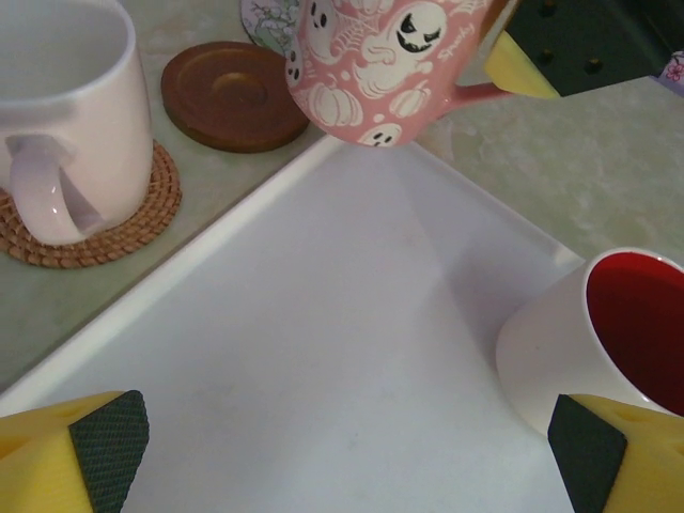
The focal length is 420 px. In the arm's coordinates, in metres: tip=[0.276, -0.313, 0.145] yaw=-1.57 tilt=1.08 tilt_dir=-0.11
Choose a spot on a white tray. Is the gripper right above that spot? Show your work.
White tray: at (305, 352)
Going straight down, the gripper lands at: (291, 455)
Offset right in the image ≈ 0.003 m
Offset up in the image ≈ 0.052 m
Image right, in the arm's axes = (cos(yaw), sin(yaw)) = (cos(-1.57), sin(-1.57)) = (0.001, -1.000)
Image up, in the arm's axes = (-sin(yaw), cos(yaw)) = (1.000, 0.001)
Move = offset right · image right + offset up · image up = 0.003 · (0.001, -1.000) + 0.052 · (1.000, 0.001) = (0.052, -0.003) m
New position = tip + move = (0.276, -0.313) + (0.052, -0.003) = (0.328, -0.316) m
Length of the move = √(0.052² + (-0.003)²) = 0.052 m
Lined up (within 0.02 m)? 0.052 ≥ 0.02, so no
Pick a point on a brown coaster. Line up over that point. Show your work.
Brown coaster: at (227, 96)
Going straight down, the gripper lands at: (291, 455)
Offset right in the image ≈ -0.067 m
Offset up in the image ≈ 0.236 m
Image right, in the arm's axes = (cos(yaw), sin(yaw)) = (cos(-1.57), sin(-1.57)) = (0.001, -1.000)
Image up, in the arm's axes = (-sin(yaw), cos(yaw)) = (1.000, 0.001)
Move = offset right · image right + offset up · image up = -0.067 · (0.001, -1.000) + 0.236 · (1.000, 0.001) = (0.236, 0.067) m
New position = tip + move = (0.276, -0.313) + (0.236, 0.067) = (0.512, -0.246) m
Length of the move = √(0.236² + 0.067²) = 0.245 m
Lined up before the move (within 0.02 m)? 0.245 ≥ 0.02, so no
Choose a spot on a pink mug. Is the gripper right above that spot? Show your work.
Pink mug: at (374, 68)
Going straight down, the gripper lands at: (291, 455)
Offset right in the image ≈ 0.013 m
Offset up in the image ≈ 0.139 m
Image right, in the arm's axes = (cos(yaw), sin(yaw)) = (cos(-1.57), sin(-1.57)) = (0.001, -1.000)
Image up, in the arm's axes = (-sin(yaw), cos(yaw)) = (1.000, 0.001)
Move = offset right · image right + offset up · image up = 0.013 · (0.001, -1.000) + 0.139 · (1.000, 0.001) = (0.139, -0.013) m
New position = tip + move = (0.276, -0.313) + (0.139, -0.013) = (0.415, -0.326) m
Length of the move = √(0.139² + (-0.013)²) = 0.140 m
Lined up (within 0.02 m)? 0.140 ≥ 0.02, so no
